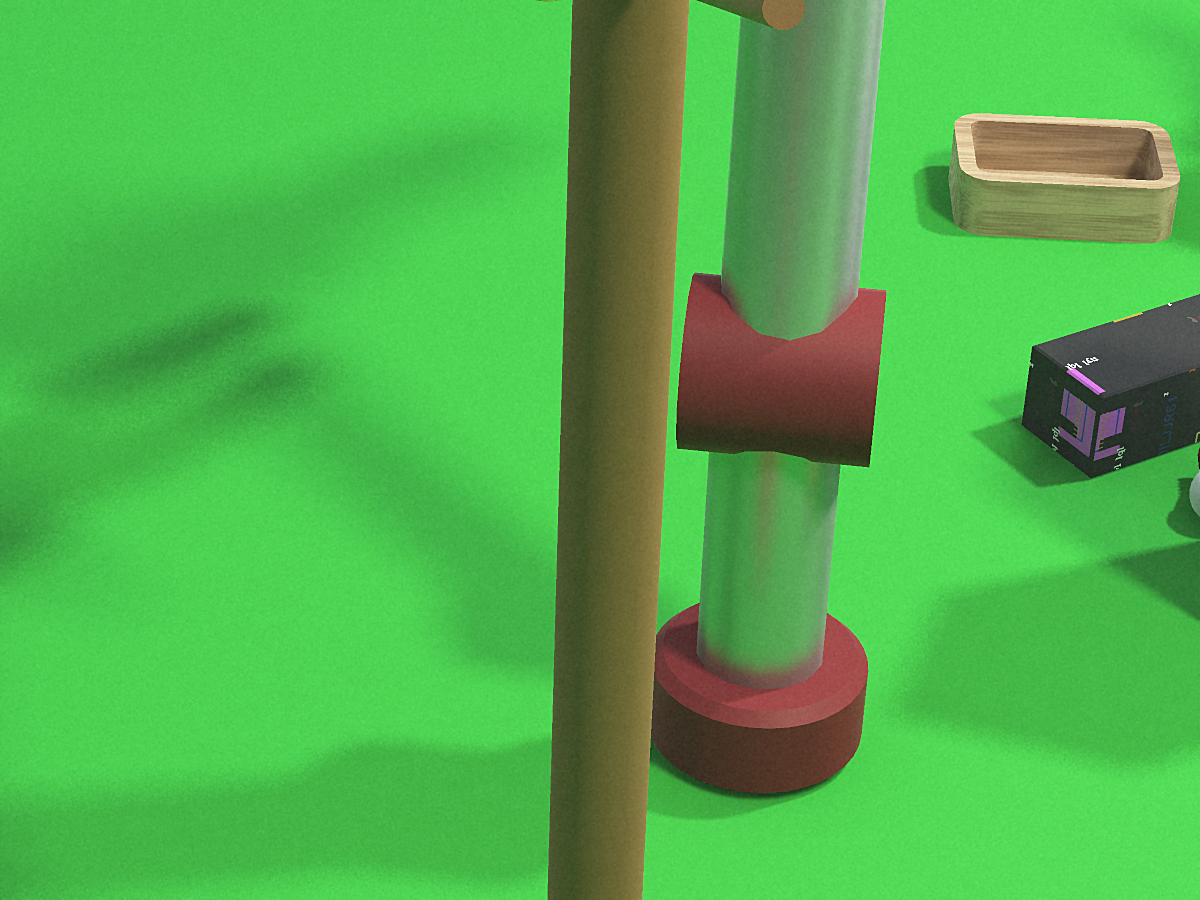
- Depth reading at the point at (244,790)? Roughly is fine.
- 93 centimeters
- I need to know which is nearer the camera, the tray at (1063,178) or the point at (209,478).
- the point at (209,478)
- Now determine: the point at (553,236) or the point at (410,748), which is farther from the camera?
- the point at (553,236)
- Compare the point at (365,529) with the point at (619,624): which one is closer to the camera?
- the point at (619,624)
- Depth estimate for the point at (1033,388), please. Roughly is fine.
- 111 centimeters
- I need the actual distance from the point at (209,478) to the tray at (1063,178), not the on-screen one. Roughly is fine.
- 41 centimeters
